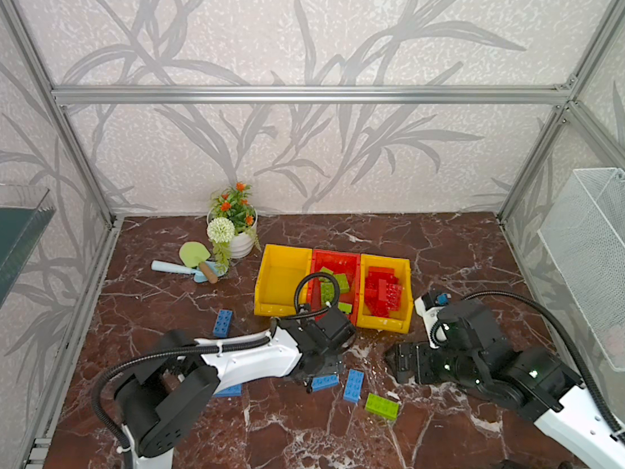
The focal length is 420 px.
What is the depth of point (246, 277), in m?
1.09
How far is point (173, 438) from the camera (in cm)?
48.8
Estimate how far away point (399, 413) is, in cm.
86.5
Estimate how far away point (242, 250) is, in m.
1.09
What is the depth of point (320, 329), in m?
0.72
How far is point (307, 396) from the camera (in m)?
0.90
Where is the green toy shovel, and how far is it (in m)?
(193, 255), 1.135 m
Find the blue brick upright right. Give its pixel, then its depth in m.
(351, 393), 0.881 m
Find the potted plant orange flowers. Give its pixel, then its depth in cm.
(232, 225), 101.0 cm
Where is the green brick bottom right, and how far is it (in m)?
(377, 404), 0.866 m
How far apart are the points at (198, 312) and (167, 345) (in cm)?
53.3
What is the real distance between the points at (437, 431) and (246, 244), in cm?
61.1
